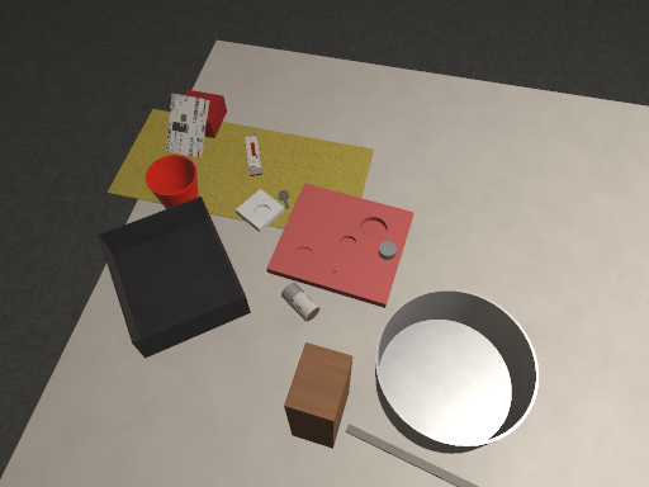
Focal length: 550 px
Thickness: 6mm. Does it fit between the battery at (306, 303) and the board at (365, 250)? yes
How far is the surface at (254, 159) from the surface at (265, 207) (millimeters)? 103
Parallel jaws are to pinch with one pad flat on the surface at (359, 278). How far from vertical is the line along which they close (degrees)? 0
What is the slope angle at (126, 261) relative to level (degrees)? 0
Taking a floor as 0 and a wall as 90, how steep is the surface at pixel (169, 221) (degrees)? 90
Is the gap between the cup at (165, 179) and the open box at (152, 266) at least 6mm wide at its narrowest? yes
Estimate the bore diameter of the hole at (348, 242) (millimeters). 29
